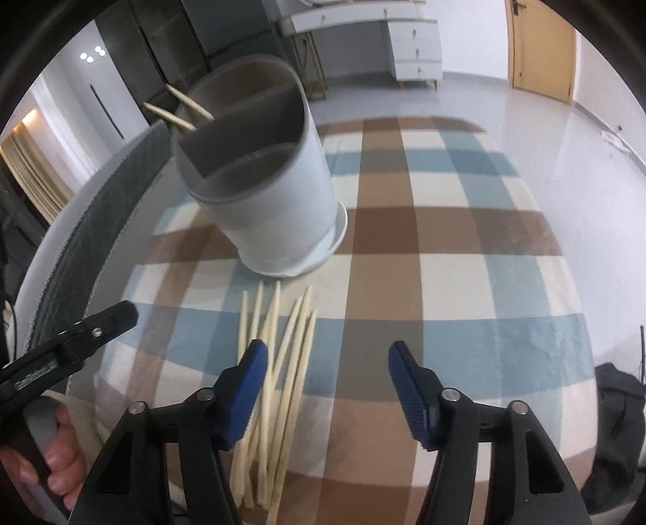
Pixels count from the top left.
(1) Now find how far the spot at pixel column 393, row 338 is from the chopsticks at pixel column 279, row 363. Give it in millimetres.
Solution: Approximately 92 millimetres.
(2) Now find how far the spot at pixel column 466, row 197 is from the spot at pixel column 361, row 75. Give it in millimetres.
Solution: Approximately 2102 millimetres.
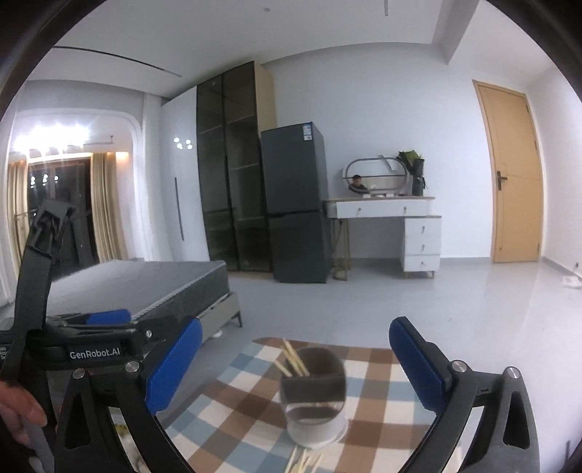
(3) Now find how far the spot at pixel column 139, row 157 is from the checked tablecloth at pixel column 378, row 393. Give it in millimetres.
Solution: Approximately 3170 millimetres.
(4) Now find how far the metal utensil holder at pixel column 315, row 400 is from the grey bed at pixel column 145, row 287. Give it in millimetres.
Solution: Approximately 1045 millimetres.
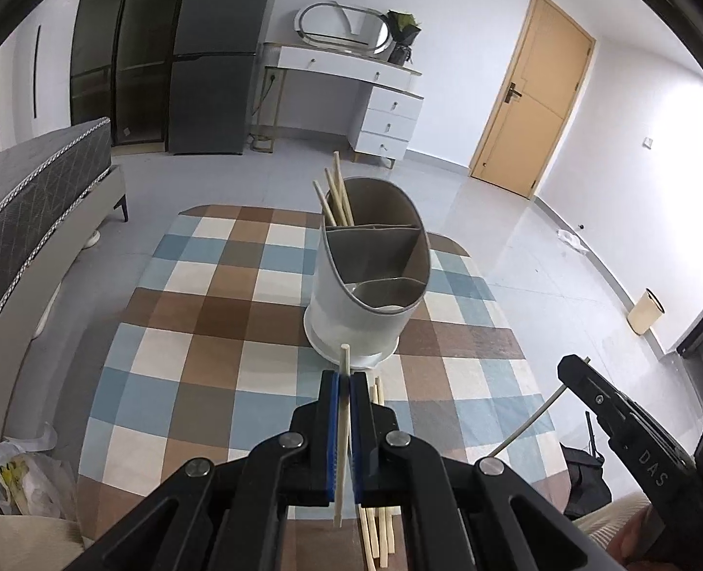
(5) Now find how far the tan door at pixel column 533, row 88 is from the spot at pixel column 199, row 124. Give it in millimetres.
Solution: Approximately 2714 millimetres.
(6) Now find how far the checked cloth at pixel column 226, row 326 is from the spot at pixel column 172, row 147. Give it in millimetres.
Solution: Approximately 1691 millimetres.
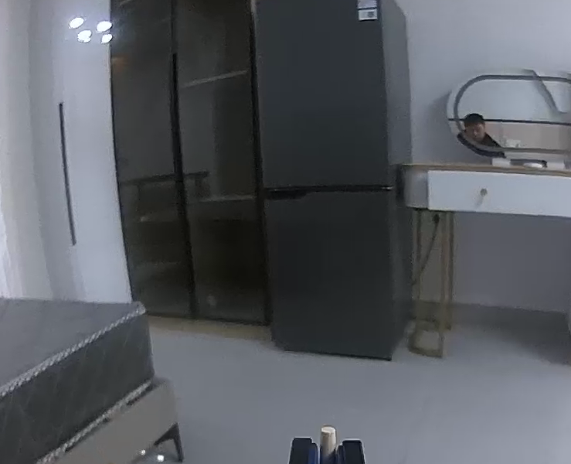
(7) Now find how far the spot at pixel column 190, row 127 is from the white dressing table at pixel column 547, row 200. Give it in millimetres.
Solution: Approximately 1423 millimetres.
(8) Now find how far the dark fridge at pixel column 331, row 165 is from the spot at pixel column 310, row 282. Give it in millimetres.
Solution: Approximately 444 millimetres.
